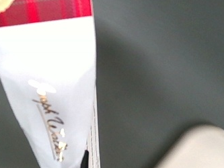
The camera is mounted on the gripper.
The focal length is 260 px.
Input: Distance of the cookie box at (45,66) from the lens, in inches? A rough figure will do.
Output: Around 4 inches.
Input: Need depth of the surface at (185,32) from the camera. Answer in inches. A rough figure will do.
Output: I'd say 11 inches.
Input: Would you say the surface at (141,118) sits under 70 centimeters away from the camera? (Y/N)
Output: Y
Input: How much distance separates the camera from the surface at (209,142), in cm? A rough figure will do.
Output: Roughly 32 centimeters from the viewpoint.
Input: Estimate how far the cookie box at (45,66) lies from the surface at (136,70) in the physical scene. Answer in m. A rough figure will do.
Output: Straight line: 0.21 meters.
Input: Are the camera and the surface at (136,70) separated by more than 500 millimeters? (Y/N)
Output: N
